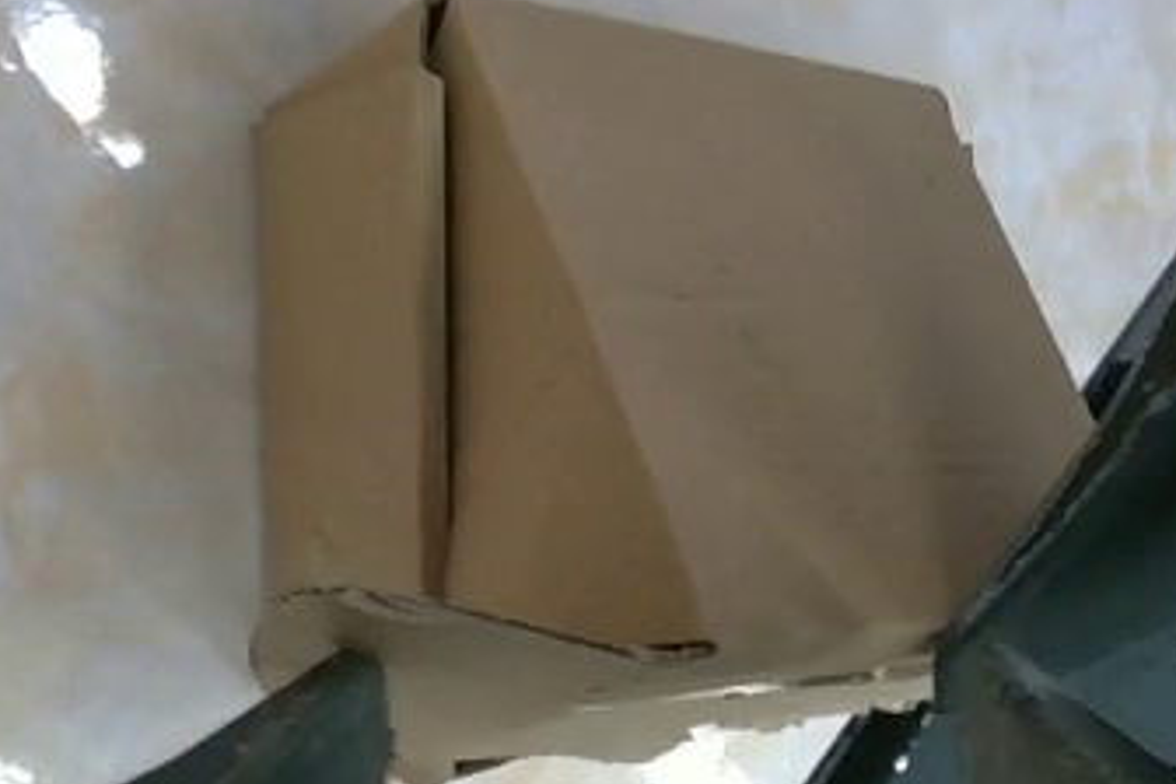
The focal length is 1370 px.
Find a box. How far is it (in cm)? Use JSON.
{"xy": [666, 383], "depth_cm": 16.4}
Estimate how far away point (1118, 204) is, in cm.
38.2
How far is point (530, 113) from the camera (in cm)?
17.8
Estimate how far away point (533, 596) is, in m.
0.17
